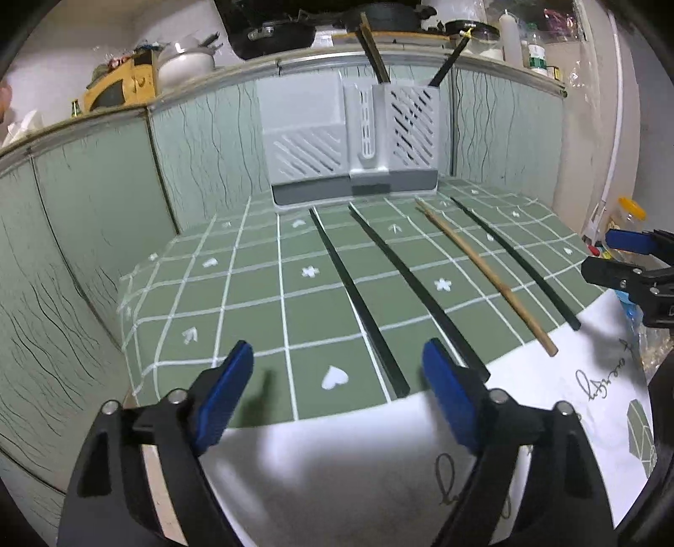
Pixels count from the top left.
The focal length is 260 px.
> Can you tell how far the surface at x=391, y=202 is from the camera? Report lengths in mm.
Maybe 328 millimetres.
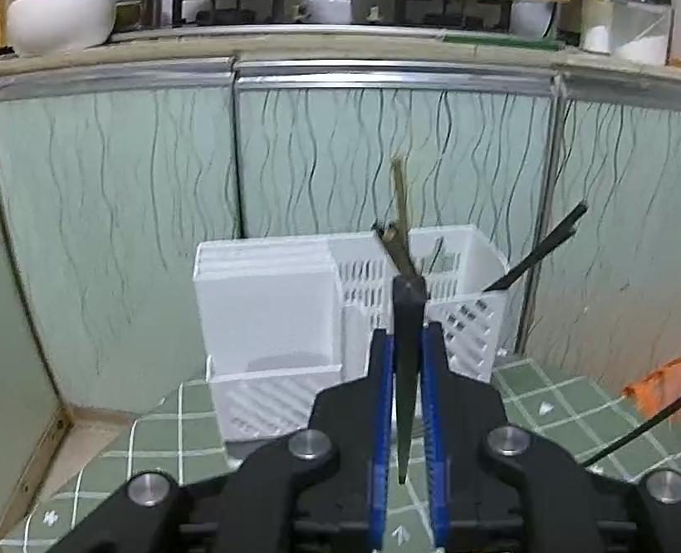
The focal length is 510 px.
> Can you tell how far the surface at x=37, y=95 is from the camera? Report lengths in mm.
Maybe 650 millimetres.
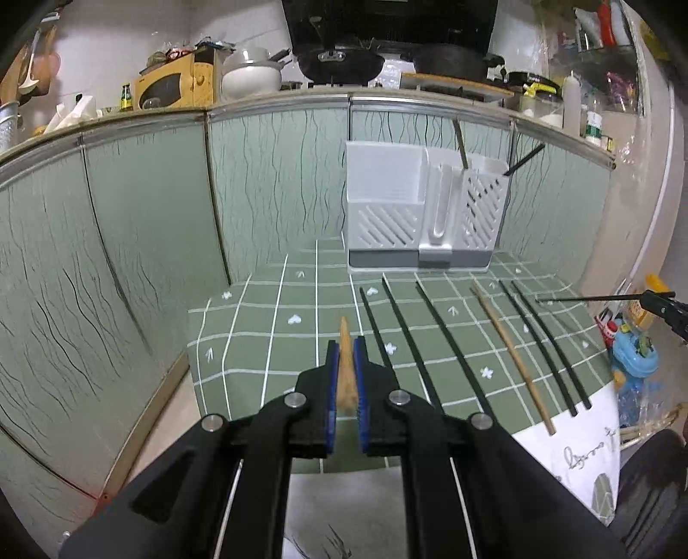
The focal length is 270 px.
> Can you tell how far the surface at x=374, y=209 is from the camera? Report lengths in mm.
Maybe 333 millimetres.
